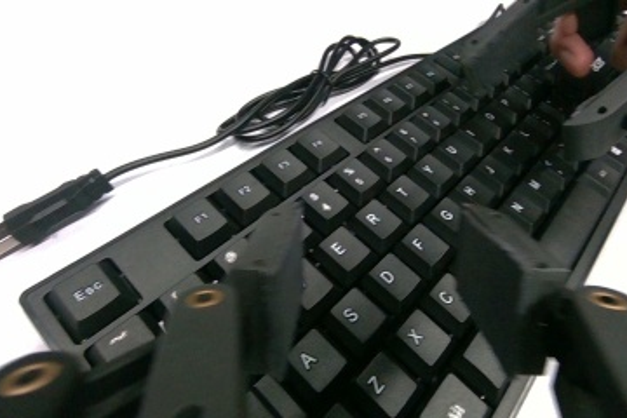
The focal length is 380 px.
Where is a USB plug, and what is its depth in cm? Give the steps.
Pixel: (44, 215)
Opposite edges: (33, 201), (49, 232)
Size in the image = sqrt((49 - 33)^2 + (232 - 201)^2) = 35 px
Physical size ≈ 1.2 cm
Distance from the camera = focal length * physical size / size in the image = 380 * 1.2 / 35 = 13.0 cm
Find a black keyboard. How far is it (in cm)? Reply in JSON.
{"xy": [431, 147], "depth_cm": 17.6}
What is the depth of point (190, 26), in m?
0.236
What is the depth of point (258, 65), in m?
0.223
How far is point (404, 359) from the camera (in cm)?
11.5
